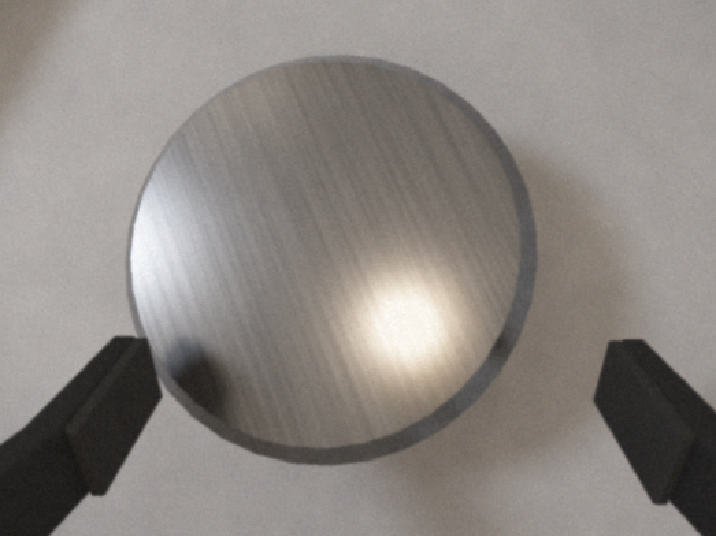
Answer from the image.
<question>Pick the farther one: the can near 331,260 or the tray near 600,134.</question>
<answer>the tray</answer>
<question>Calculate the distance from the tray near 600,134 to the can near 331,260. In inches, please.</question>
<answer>3 in</answer>
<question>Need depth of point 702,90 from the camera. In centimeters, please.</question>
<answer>12 cm</answer>
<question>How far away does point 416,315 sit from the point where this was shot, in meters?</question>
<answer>0.09 m</answer>
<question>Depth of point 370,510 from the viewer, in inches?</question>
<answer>5 in</answer>
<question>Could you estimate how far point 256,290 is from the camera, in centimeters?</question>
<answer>9 cm</answer>
